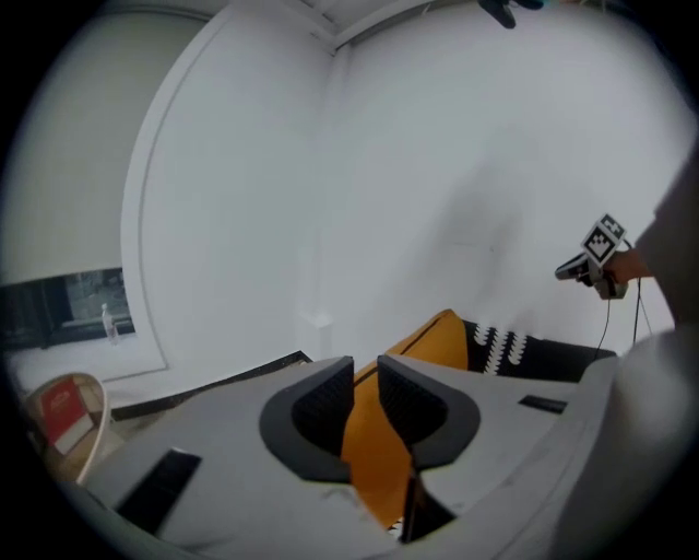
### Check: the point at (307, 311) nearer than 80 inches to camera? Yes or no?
yes

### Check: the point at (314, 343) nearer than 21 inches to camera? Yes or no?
no

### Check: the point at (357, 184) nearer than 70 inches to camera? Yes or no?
yes

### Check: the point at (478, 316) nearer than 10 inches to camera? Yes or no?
no

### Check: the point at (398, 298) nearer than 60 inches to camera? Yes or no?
yes

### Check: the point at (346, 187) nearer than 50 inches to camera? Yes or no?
yes

